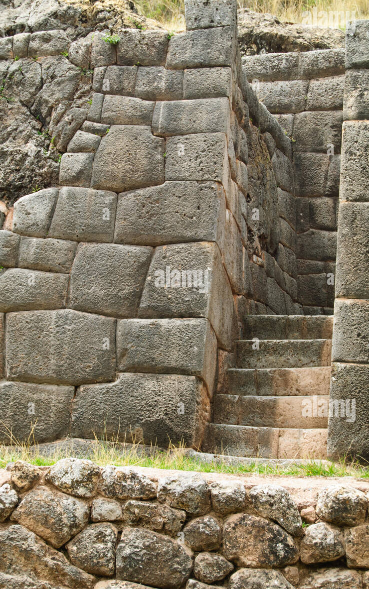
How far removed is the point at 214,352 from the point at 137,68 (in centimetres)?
281

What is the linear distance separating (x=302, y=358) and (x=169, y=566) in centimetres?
301

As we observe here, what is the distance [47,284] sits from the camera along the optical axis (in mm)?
6426

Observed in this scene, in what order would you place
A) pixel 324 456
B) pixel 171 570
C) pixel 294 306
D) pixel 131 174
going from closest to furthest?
pixel 171 570, pixel 324 456, pixel 131 174, pixel 294 306

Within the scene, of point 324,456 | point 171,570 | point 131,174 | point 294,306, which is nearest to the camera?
point 171,570

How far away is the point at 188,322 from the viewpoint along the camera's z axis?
6.06 meters

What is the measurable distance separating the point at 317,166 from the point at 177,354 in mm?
4650

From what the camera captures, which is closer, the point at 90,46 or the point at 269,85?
the point at 90,46

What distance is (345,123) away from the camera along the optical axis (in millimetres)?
5810

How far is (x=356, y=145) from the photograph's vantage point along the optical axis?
575cm

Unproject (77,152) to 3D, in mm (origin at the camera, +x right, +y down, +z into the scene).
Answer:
(-993, -1313, 6831)

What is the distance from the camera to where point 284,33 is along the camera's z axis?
33.6ft

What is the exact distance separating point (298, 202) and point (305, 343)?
11.6ft

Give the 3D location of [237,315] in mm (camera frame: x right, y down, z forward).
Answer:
(515, 210, 7235)

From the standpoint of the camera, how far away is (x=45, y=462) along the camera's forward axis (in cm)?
480

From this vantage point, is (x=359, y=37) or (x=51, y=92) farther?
(x=51, y=92)

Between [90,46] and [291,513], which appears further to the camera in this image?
[90,46]

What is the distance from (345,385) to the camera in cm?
530

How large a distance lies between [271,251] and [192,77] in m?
2.53

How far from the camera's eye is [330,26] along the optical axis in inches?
456

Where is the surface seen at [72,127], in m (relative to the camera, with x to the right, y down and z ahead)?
(-1.05, -1.57, 6.94)

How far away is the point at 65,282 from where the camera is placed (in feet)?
21.1

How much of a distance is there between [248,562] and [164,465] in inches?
48.3
